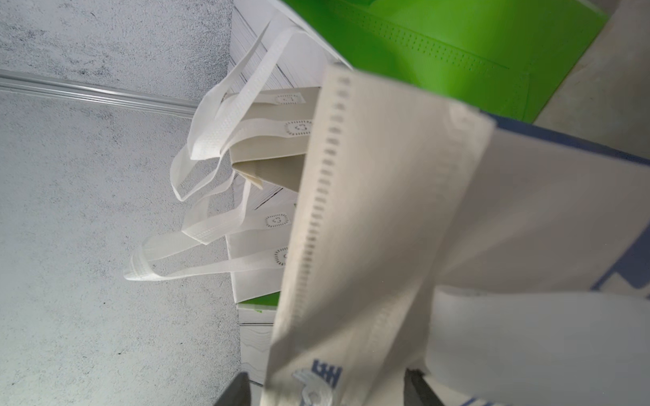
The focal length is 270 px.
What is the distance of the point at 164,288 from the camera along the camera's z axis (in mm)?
630

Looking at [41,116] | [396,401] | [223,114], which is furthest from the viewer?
[41,116]

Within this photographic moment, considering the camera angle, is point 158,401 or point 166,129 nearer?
point 158,401

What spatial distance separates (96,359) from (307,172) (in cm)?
74.7

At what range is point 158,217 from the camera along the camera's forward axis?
0.663 meters

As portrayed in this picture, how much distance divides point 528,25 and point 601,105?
93 mm

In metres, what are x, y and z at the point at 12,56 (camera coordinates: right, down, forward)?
(-0.620, -0.271, 0.568)

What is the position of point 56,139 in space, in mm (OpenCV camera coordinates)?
(-598, -130, 620)

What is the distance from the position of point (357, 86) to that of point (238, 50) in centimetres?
64.2

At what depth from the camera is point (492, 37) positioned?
18.6 cm

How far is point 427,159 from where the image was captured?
0.210ft

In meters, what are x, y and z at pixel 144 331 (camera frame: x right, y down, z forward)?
(-0.406, 0.271, 0.593)

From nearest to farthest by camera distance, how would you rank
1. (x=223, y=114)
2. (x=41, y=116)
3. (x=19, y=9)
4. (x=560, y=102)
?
(x=223, y=114) → (x=560, y=102) → (x=19, y=9) → (x=41, y=116)

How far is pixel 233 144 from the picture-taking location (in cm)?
19.9

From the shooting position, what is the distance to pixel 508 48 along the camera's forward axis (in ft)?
0.634

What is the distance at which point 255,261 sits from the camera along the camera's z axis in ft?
0.807

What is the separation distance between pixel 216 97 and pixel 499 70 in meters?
0.218

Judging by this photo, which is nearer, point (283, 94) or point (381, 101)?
point (381, 101)

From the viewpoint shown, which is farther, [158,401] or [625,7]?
[158,401]

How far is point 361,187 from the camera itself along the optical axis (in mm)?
65

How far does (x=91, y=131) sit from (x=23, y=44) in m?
0.166

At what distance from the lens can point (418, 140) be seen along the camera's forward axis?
0.062 m

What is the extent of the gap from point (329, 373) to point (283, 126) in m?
0.173
